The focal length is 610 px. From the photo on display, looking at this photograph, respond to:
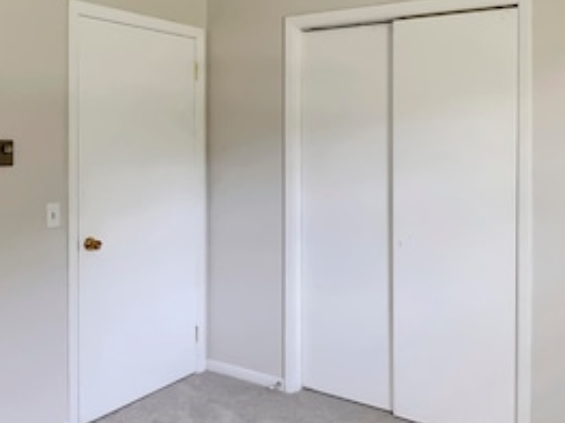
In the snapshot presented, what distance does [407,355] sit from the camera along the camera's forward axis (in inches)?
119

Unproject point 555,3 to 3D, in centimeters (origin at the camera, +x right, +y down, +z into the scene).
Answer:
(114, -86, 251)

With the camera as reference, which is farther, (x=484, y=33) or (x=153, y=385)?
(x=153, y=385)

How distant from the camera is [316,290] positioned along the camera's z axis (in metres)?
3.38

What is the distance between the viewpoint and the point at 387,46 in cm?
305

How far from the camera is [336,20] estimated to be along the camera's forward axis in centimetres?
317

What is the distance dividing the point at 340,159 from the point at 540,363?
1.40 metres

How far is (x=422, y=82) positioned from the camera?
2.89 meters

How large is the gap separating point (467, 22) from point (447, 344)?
4.92ft

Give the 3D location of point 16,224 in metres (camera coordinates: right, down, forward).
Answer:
(-1.15, 0.06, 2.72)

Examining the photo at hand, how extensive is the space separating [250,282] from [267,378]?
1.85ft

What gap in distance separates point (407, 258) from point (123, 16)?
1859mm

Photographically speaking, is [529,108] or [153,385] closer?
[529,108]

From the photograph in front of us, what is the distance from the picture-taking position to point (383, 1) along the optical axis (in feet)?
9.82

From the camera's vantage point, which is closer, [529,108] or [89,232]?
[529,108]

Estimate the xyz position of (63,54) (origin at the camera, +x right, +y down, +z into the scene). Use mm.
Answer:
(-990, -709, 2871)

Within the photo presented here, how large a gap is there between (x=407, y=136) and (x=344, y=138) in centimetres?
39

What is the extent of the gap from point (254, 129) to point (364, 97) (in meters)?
0.68

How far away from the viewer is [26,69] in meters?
2.73

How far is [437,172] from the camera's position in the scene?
2863 mm

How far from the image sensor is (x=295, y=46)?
3336 mm
